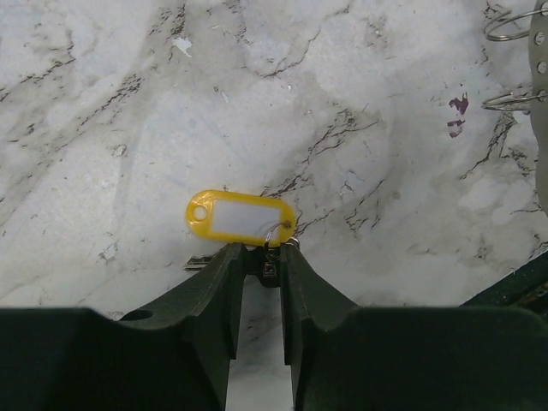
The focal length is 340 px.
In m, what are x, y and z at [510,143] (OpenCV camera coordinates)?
(0.118, -0.033, 0.168)

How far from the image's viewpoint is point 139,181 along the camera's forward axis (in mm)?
145

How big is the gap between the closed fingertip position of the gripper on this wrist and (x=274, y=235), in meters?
0.009

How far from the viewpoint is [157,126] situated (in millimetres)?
143

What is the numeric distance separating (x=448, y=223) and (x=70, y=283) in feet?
0.59

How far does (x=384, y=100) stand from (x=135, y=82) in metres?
0.11

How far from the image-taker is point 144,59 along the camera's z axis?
14.0cm

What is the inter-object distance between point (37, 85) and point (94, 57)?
25mm

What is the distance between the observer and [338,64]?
151mm

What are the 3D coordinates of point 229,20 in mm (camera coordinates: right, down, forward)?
(-20, -81, 143)

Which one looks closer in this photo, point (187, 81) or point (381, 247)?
point (187, 81)

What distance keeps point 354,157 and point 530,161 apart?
0.313ft

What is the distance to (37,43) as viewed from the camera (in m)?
0.13

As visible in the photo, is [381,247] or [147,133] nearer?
[147,133]

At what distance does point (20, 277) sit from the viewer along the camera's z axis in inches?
5.59

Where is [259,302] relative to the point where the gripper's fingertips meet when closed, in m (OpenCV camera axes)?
(-0.001, 0.025, 0.009)

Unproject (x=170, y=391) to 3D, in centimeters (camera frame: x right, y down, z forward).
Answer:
(-2.0, 3.4, 6.2)

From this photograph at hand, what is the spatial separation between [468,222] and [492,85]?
0.224 feet

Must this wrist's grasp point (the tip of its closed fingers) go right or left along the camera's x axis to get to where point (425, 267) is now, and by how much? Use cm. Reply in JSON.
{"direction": "right", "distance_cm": 8.2}

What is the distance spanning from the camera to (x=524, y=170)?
0.560 ft

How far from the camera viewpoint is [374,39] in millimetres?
152

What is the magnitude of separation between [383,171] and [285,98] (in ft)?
0.19

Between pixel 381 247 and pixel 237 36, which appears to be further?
pixel 381 247

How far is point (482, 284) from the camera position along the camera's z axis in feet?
0.57

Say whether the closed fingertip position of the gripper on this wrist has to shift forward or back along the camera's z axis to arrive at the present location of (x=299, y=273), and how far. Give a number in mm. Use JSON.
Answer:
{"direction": "back", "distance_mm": 41}
